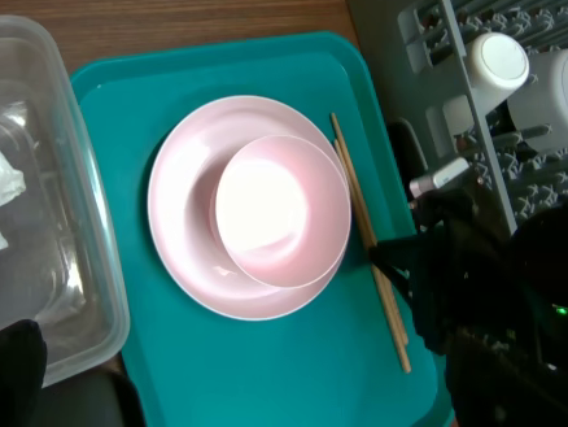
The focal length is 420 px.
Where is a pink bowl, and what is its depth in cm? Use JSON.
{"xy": [282, 199], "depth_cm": 37.5}
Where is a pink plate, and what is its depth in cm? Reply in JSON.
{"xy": [239, 120], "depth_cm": 36.2}
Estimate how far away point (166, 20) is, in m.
0.37
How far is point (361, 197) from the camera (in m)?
0.41
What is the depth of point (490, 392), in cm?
7.9
